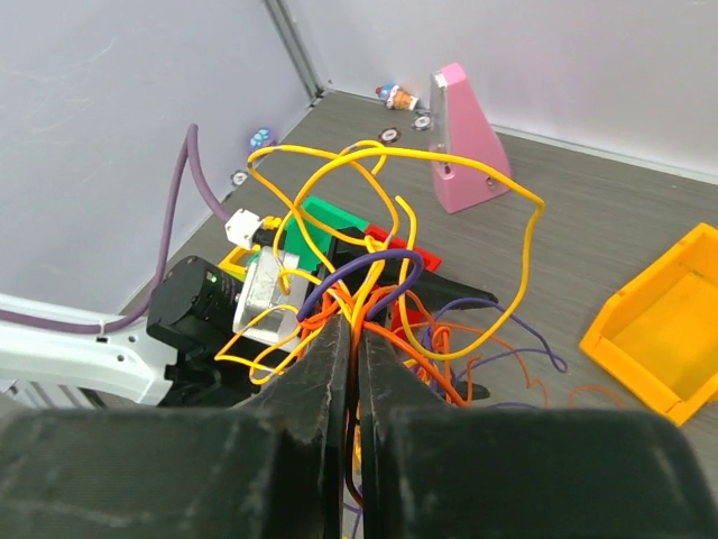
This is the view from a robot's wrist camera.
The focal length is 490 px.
The estimated depth of the orange bin at (693, 314) from the camera is 53.2 centimetres.
The surface at (532, 102) sits 72.9 centimetres from the camera.
The distance separating the orange bin at (693, 314) and the surface at (473, 234) is roughly 28.2 centimetres.
The depth at the surface at (473, 234) is 69.2 centimetres.
